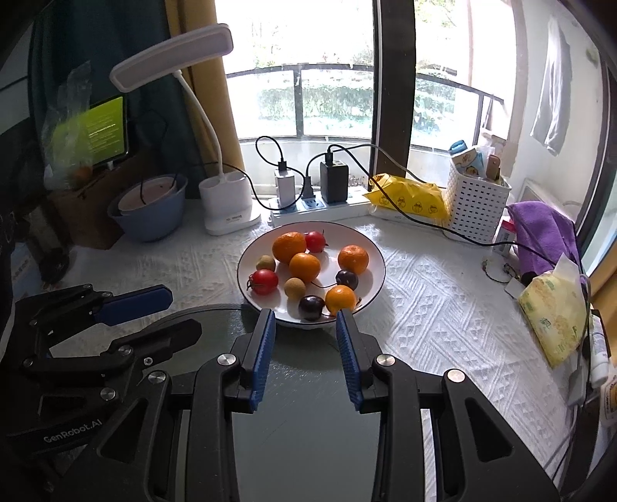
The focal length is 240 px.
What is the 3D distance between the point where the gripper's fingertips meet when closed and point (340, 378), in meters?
0.109

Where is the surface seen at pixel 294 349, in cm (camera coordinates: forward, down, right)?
(22.3, 9.6, -1.0)

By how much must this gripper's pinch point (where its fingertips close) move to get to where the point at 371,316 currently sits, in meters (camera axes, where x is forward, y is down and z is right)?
(0.122, 0.035, 0.073)

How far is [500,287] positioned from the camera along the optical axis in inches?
9.98

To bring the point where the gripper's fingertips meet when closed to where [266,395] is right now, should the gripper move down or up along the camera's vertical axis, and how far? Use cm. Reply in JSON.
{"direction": "down", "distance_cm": 9.2}

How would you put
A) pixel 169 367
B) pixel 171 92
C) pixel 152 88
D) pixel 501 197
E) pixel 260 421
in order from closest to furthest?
pixel 260 421 < pixel 169 367 < pixel 501 197 < pixel 171 92 < pixel 152 88

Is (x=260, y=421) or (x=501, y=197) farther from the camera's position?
(x=501, y=197)

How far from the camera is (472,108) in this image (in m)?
1.321

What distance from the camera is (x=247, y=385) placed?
7.1 centimetres

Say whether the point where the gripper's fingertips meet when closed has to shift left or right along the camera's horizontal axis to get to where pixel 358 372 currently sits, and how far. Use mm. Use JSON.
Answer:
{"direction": "right", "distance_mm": 18}

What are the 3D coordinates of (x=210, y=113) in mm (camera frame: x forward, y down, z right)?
(334, -238, -162)

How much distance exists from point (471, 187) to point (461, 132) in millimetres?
1858

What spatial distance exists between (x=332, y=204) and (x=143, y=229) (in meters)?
0.328

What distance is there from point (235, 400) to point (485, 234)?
0.413 meters

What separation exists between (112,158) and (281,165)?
40.6 centimetres

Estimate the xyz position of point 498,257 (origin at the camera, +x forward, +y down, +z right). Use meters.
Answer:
(0.297, 0.008, 0.321)

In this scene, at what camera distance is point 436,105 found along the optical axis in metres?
1.401

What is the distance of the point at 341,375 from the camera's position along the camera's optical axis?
19.8 centimetres

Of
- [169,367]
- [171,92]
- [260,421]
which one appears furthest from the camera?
[171,92]

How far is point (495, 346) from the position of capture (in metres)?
0.191

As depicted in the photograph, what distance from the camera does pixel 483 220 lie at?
300 mm

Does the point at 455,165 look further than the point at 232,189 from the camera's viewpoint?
No

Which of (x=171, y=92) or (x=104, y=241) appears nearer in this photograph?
(x=171, y=92)

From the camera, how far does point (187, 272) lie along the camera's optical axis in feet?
1.036

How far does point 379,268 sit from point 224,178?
0.306 metres

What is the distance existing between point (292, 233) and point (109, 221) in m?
0.376

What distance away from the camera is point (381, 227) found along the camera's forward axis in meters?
0.383
